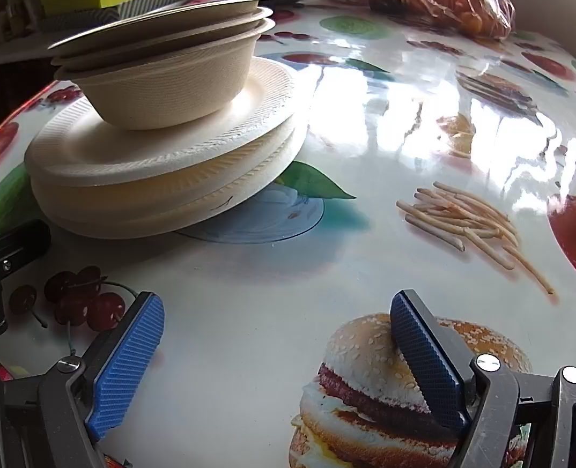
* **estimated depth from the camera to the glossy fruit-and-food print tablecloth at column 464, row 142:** 20 cm
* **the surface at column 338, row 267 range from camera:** 14 cm
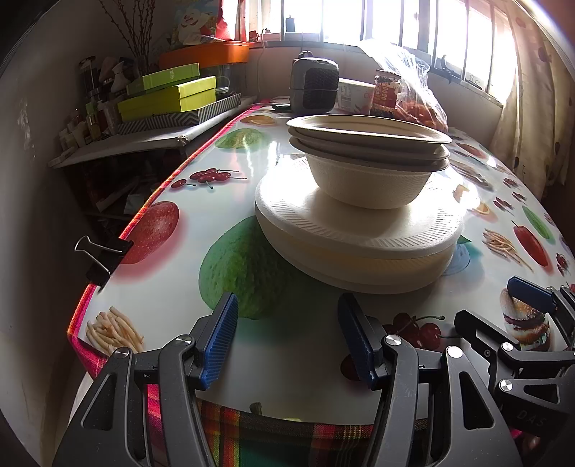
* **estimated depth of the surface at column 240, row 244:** 16 cm
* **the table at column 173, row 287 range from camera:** 13 cm
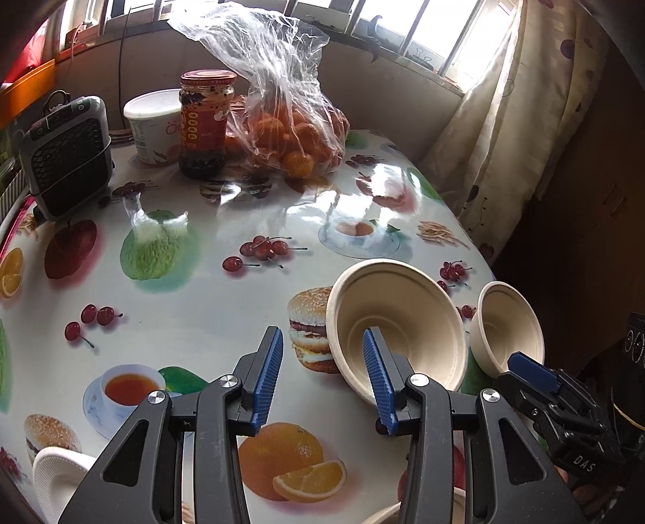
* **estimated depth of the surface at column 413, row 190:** 39 cm
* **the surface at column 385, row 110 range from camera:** 51 cm
